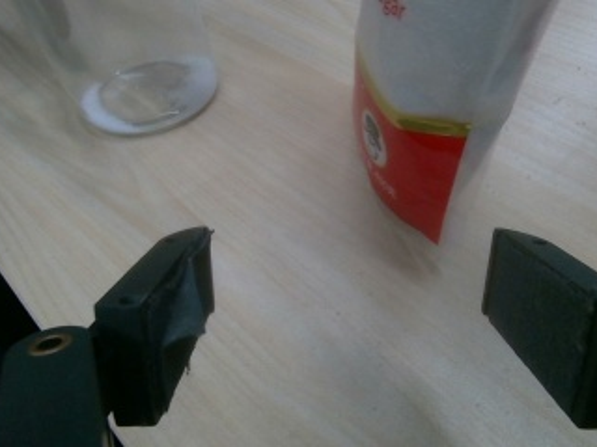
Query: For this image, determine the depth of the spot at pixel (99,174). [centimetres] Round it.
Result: 20 centimetres
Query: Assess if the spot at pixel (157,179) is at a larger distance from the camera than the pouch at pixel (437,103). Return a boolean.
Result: true
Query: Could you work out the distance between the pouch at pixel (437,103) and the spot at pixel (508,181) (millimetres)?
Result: 93 millimetres
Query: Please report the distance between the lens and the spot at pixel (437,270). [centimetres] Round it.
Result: 16 centimetres
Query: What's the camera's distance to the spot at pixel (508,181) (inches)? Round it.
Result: 7 inches
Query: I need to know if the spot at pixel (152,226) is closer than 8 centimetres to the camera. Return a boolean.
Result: false
